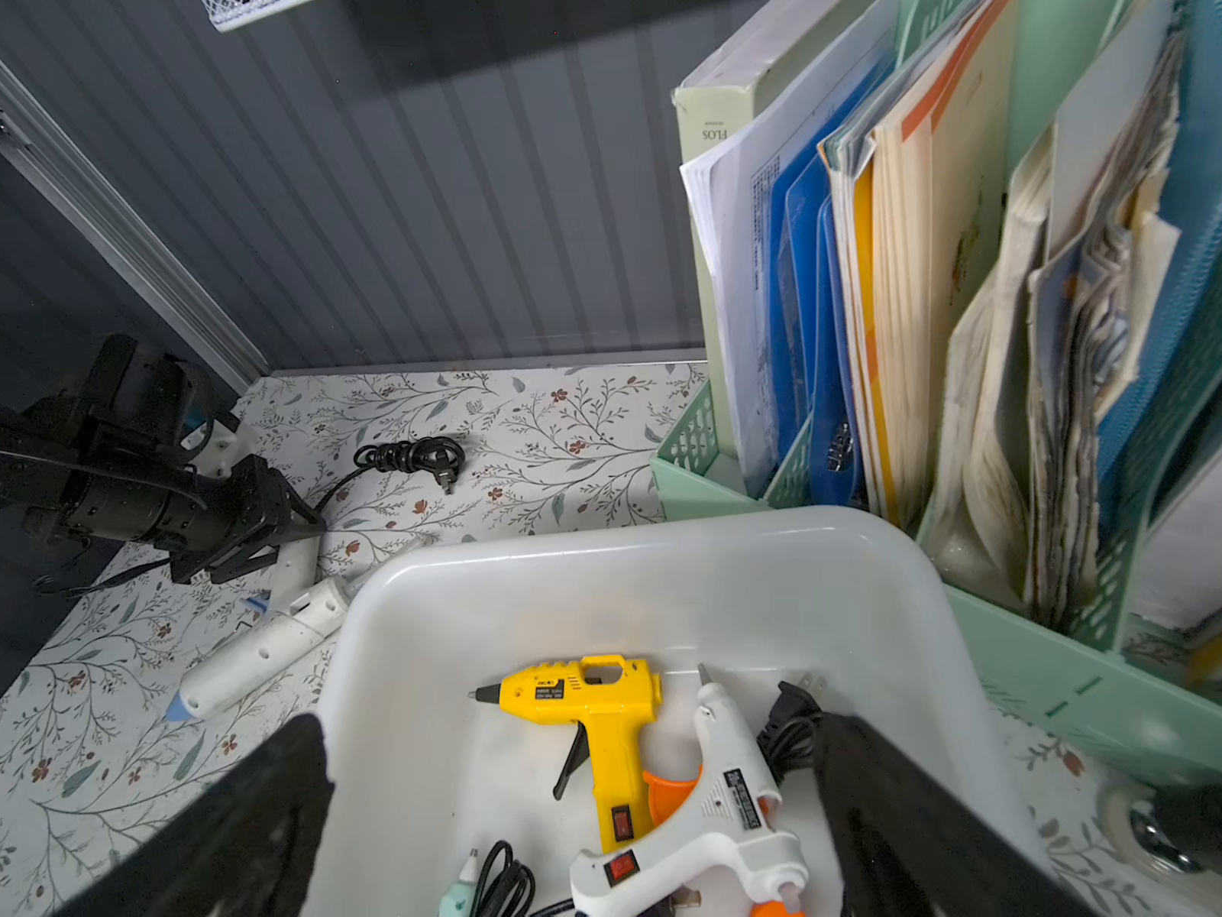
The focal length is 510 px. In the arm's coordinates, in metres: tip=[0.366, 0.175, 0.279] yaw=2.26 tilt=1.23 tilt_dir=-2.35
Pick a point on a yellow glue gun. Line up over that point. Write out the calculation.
Yellow glue gun: pixel (554, 692)
Going straight down, the gripper lands at: (712, 893)
Error right in the picture: about -0.084 m
Error up in the picture: about 0.095 m
Picture right, in the arm's axes = (cos(yaw), sin(yaw)) = (cos(2.26), sin(2.26)) = (-0.636, 0.772)
Picture up, in the arm's axes = (-sin(yaw), cos(yaw)) = (-0.772, -0.636)
Move = error right * picture right + error up * picture up = -0.084 * (-0.636, 0.772) + 0.095 * (-0.772, -0.636) = (-0.020, -0.125) m
Goal = tip + move = (0.366, 0.175) + (-0.020, -0.125) = (0.346, 0.050) m
Length of the move = sqrt((-0.020)^2 + (-0.125)^2) = 0.127 m
Lined up before moving (within 0.02 m)? 0.127 >= 0.02, so no
